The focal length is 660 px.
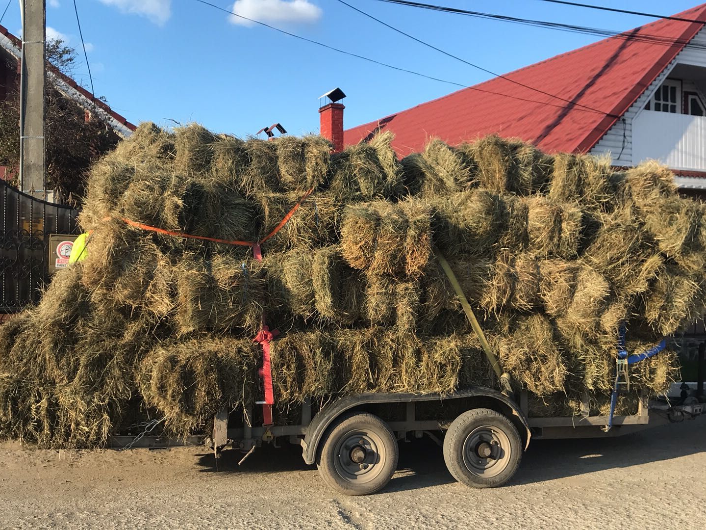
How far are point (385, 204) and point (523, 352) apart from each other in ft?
5.32

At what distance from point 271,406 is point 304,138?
7.63ft

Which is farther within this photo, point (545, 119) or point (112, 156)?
point (545, 119)

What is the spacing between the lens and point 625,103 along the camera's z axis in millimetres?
13585

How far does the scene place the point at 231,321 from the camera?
4894mm

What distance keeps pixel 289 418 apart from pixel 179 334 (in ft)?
3.57

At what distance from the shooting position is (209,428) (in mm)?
4955

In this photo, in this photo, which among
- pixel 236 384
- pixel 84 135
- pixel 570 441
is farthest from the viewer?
pixel 84 135

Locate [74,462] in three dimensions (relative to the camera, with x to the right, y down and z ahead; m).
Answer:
(-2.48, 1.75, 5.85)

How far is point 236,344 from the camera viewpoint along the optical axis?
4882mm

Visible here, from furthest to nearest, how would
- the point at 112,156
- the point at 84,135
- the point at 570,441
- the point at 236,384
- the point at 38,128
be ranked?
the point at 84,135 > the point at 38,128 > the point at 570,441 > the point at 112,156 > the point at 236,384

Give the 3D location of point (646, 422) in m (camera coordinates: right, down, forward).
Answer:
(2.56, 1.38, 5.77)

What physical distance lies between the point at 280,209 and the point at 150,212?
1018mm

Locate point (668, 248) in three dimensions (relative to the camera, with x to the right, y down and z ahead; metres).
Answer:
(2.66, -0.14, 5.59)

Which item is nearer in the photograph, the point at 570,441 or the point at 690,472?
the point at 690,472

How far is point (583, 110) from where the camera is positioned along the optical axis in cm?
1440

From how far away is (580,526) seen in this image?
14.9 ft

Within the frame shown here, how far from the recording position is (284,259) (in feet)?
16.8

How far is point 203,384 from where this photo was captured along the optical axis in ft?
15.4

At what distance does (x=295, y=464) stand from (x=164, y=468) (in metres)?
1.14

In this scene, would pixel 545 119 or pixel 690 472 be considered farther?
pixel 545 119

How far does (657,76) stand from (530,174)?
1012 cm

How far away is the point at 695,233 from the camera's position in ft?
18.6
